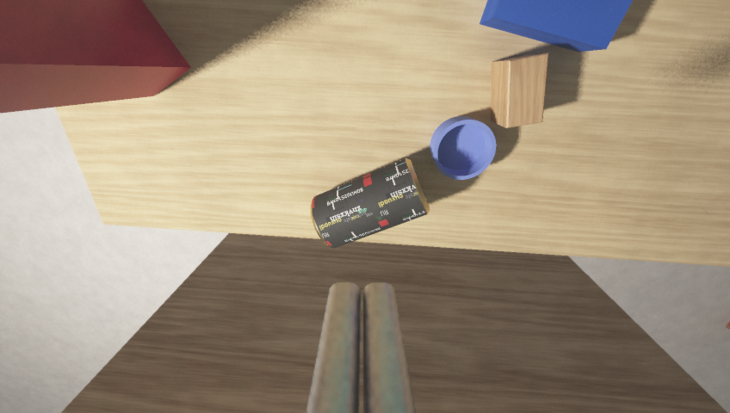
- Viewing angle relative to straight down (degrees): 26
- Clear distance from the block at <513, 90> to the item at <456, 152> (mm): 9
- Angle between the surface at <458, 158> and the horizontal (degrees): 0
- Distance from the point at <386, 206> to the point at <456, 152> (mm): 106
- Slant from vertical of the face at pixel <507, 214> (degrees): 90
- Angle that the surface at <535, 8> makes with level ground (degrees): 0
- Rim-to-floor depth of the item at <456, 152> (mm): 22
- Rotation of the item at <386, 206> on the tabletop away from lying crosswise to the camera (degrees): 25
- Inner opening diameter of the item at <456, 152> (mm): 55
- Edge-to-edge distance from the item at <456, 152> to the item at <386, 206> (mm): 23
